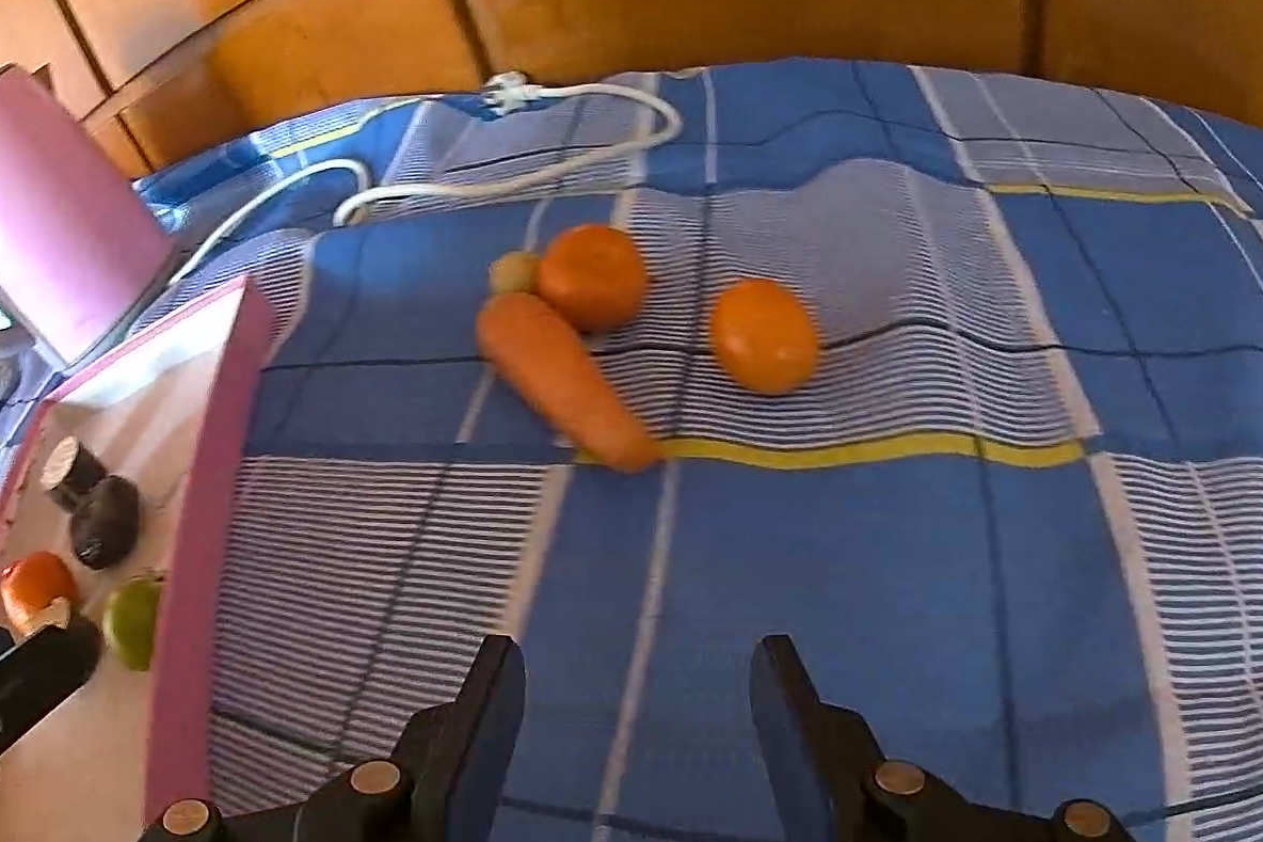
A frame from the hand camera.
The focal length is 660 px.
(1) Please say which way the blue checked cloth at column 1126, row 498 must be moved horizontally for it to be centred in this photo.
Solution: Left
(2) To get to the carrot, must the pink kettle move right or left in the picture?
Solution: Right
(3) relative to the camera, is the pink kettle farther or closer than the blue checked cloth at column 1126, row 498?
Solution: Farther
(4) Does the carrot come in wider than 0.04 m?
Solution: No
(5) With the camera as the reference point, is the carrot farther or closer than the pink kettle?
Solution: Closer
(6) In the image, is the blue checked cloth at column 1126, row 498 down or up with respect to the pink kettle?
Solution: Down
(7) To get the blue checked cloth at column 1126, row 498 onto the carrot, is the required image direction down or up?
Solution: Up
